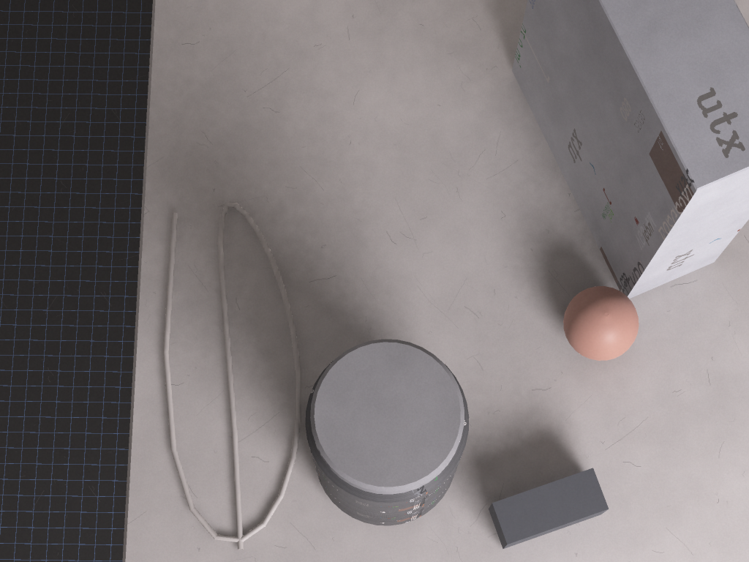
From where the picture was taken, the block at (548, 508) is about 33 inches away.
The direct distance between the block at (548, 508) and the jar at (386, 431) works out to 6 inches.
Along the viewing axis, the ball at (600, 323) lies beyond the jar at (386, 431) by 5 inches.
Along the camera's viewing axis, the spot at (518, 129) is 37 inches out.
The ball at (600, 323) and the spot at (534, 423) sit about 3 inches from each other.
